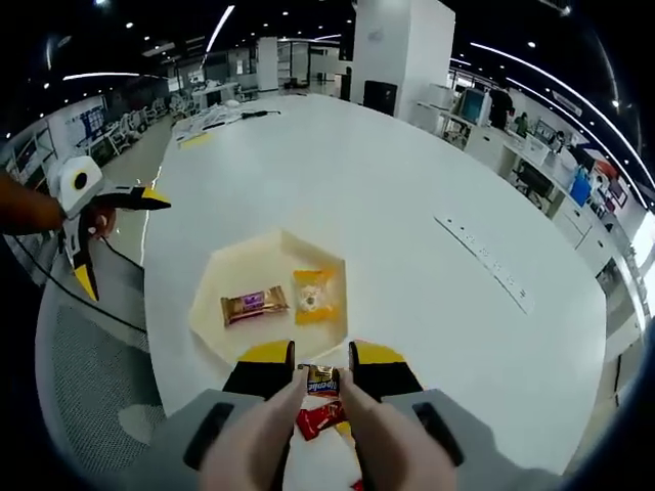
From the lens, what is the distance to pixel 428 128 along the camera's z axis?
8.485 feet

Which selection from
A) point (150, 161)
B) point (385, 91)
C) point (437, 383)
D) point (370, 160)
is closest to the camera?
point (437, 383)

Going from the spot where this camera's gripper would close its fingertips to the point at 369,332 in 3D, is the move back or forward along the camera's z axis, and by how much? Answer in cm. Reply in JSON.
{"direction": "forward", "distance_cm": 13.0}

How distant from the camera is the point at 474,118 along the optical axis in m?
1.496

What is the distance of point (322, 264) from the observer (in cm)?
30.5

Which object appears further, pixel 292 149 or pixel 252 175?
pixel 292 149

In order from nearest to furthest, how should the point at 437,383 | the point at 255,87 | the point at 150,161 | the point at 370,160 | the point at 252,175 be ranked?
the point at 437,383
the point at 252,175
the point at 370,160
the point at 150,161
the point at 255,87

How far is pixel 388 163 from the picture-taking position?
58.0 cm

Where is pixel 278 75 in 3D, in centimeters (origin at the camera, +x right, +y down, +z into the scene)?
(-131.4, -498.3, 466.2)

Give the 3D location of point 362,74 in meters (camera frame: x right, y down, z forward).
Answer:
(0.547, -2.478, 2.311)

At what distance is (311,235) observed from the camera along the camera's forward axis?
367mm

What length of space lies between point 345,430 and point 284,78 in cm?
710.1

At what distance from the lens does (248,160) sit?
56.5 cm

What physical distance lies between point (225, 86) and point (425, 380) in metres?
5.550

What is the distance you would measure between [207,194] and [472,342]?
0.595 meters

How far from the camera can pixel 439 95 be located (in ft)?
5.698

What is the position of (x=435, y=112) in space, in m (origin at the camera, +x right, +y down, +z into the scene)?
(1.598, -1.955, 2.355)

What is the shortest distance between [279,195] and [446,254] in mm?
353

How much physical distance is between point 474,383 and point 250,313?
1.045 feet

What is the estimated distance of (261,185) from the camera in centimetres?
46.9

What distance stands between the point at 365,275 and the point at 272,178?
32.9cm

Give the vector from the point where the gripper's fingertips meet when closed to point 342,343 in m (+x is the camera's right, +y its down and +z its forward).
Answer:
(0.008, 0.048, 0.089)

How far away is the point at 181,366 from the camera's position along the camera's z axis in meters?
0.204

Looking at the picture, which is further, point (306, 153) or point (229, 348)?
point (306, 153)

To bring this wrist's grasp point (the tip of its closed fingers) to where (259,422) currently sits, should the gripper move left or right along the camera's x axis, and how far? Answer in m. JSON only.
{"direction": "left", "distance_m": 0.030}

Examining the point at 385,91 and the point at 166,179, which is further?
the point at 385,91

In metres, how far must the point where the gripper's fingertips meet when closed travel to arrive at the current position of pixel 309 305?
0.134
